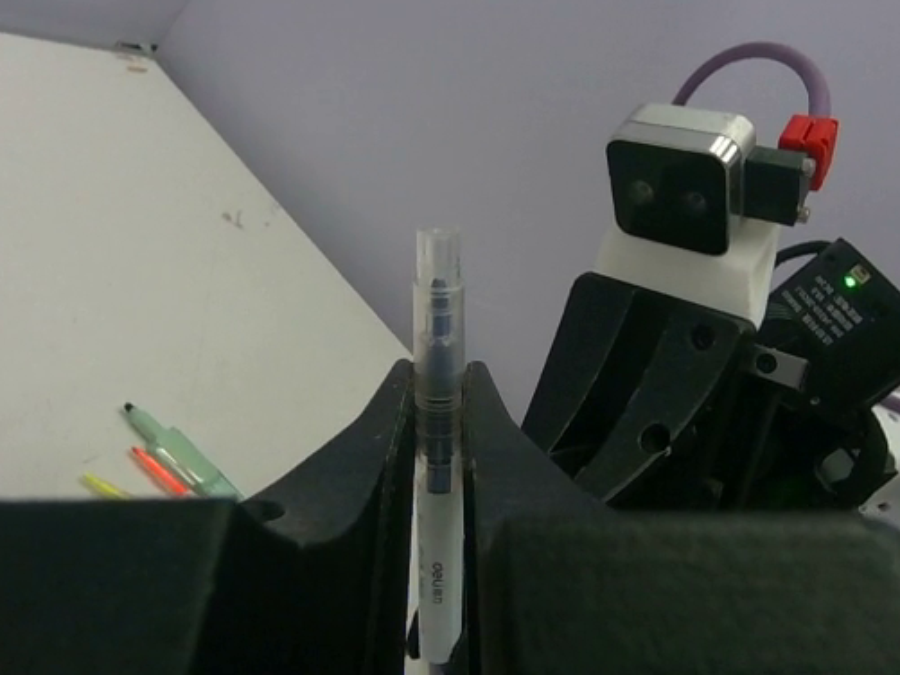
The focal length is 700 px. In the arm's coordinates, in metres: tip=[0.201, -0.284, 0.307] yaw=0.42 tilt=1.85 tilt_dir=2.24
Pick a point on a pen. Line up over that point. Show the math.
Pen: pixel (437, 311)
Where the gripper would land: below the picture
Offset right in the picture: about -0.018 m
Offset up in the picture: about -0.007 m (measured parallel to the ground, though from here the point appears above the landing spot)
Picture right, in the arm's axes = (cos(yaw), sin(yaw)) = (cos(0.42), sin(0.42)) = (0.913, 0.408)
Picture up, in the arm's axes = (-sin(yaw), cos(yaw)) = (-0.408, 0.913)
Move = offset right * picture right + offset up * picture up = -0.018 * (0.913, 0.408) + (-0.007) * (-0.408, 0.913) = (-0.014, -0.014) m
New position = tip + move = (0.201, -0.284) + (-0.014, -0.014) = (0.187, -0.298) m
Length of the move = sqrt((-0.014)^2 + (-0.014)^2) = 0.01980 m
Lined up before moving (within 0.02 m)? 0.01980 < 0.02, so yes
